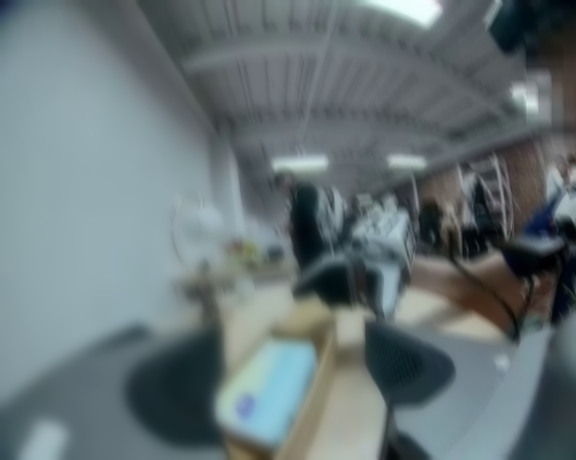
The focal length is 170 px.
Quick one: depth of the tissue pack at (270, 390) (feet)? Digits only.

0.4

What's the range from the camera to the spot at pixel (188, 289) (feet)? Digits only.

3.8

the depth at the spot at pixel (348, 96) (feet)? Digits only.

7.4

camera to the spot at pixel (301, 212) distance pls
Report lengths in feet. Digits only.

4.6

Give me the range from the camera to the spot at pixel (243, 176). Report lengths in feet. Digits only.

13.8

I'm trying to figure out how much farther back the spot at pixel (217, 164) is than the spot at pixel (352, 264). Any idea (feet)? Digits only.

7.3

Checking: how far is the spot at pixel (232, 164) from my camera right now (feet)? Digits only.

8.6

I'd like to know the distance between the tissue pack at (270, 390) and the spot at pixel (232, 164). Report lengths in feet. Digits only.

9.6

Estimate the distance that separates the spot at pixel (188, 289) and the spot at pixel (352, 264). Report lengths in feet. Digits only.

4.5

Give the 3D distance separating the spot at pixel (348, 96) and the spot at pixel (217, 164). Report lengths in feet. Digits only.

7.8

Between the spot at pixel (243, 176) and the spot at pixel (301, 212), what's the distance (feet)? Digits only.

10.8

